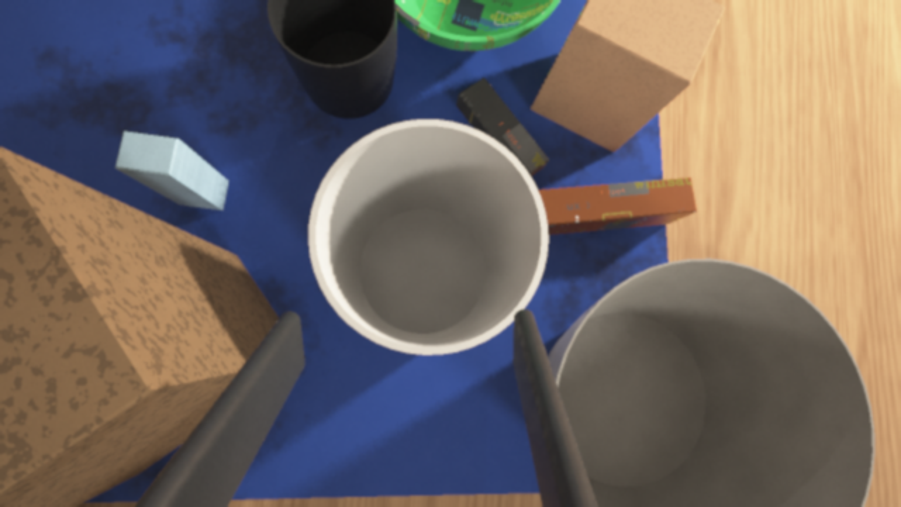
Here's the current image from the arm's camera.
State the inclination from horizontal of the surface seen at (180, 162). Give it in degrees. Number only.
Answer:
89
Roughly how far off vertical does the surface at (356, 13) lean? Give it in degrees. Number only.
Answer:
4
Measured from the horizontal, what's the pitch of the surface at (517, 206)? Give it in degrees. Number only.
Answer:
88
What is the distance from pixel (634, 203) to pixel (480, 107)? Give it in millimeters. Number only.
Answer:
106
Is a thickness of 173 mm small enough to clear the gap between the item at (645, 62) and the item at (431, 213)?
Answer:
Nope.
